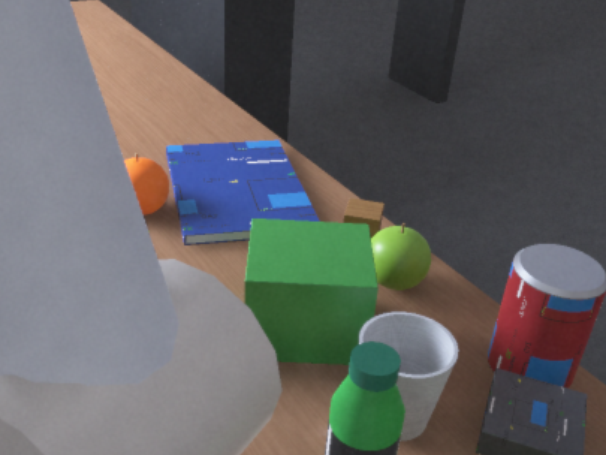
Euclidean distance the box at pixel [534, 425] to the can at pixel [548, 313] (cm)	9
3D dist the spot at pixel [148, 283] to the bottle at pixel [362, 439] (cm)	21
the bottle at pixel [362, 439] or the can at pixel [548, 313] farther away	can
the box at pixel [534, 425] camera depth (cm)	53
